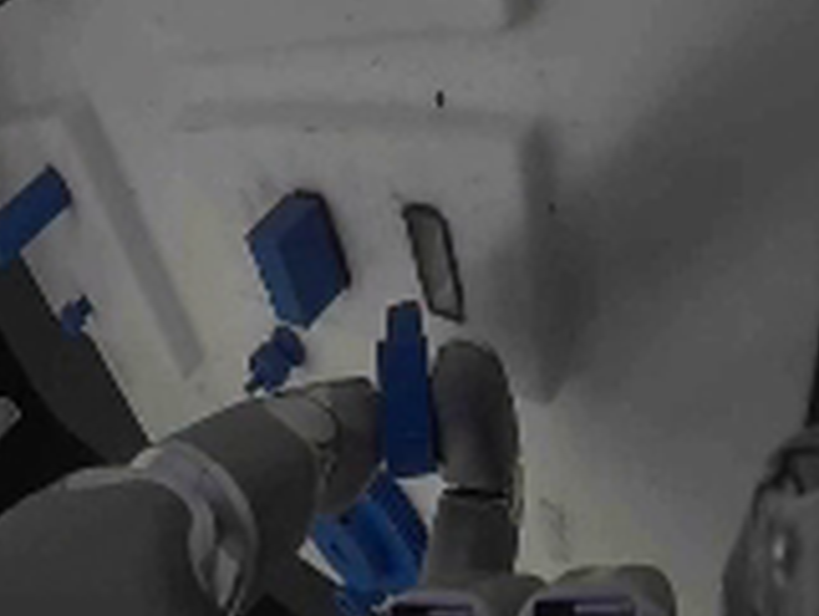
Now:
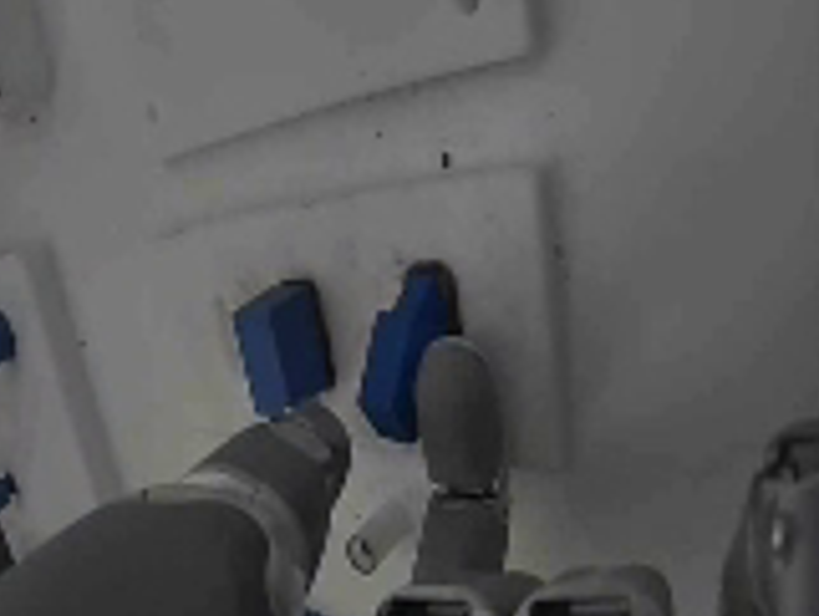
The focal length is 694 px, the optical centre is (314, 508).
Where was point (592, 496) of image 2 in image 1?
[592, 421]
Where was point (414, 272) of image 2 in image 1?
[411, 212]
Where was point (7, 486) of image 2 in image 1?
[85, 306]
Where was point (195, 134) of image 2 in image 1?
[200, 45]
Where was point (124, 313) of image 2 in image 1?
[165, 175]
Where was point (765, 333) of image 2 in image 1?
[759, 329]
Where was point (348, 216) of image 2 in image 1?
[346, 146]
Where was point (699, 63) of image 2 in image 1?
[701, 49]
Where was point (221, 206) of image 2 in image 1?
[238, 99]
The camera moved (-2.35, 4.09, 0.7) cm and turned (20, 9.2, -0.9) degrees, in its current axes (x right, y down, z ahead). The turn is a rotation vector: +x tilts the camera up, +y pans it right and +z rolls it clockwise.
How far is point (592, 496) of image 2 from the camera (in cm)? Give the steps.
Match in image 1: (592, 421)
Lens distortion: too large to triangulate
Depth ≈ 14.8 cm
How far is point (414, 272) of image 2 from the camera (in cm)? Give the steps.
Match in image 1: (411, 212)
Lens distortion: too large to triangulate
Depth ≈ 14.0 cm
